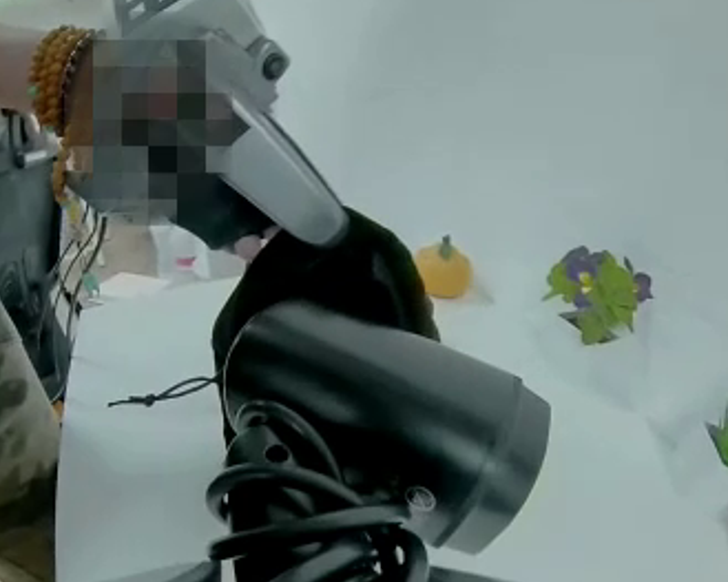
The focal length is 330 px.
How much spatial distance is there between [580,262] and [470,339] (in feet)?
0.54

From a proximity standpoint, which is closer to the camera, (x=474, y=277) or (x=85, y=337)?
(x=85, y=337)

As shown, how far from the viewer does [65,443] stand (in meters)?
0.20

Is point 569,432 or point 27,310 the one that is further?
point 27,310

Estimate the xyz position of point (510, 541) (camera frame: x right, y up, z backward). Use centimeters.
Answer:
(12.2, -17.9, -20.2)

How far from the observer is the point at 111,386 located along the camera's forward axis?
0.27 meters

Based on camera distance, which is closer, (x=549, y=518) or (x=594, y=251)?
(x=549, y=518)

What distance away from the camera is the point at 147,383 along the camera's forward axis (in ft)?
0.93

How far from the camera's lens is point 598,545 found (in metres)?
0.20

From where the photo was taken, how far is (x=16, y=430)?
148 millimetres

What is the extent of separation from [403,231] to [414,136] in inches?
7.43

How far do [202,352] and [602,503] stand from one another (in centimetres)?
44.1

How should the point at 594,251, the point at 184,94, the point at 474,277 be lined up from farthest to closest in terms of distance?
the point at 474,277 → the point at 594,251 → the point at 184,94

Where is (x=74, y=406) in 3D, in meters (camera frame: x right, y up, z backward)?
(-0.284, -0.095, -0.239)

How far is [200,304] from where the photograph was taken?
17.43 inches

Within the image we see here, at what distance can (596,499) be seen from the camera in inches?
9.69

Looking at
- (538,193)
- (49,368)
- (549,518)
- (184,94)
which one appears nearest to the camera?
(184,94)

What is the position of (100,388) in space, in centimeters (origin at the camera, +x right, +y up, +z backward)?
(-26.8, -8.4, -26.7)

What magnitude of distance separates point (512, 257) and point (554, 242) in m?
0.07

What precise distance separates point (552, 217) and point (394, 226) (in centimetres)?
35.1

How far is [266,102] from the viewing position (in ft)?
0.67

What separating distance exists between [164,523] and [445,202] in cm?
63.0

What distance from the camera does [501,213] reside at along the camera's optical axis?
0.54 m
